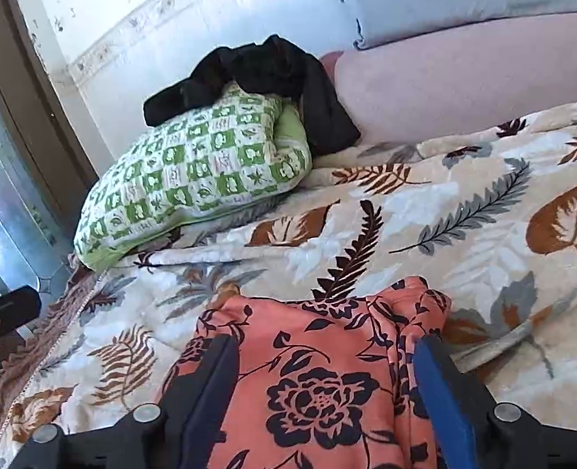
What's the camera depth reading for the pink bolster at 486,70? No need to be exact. ~53 centimetres
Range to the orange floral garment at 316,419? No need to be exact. ~22 centimetres
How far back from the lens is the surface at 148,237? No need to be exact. ~67 centimetres
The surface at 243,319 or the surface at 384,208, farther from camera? The surface at 384,208
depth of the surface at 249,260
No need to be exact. ~53 centimetres
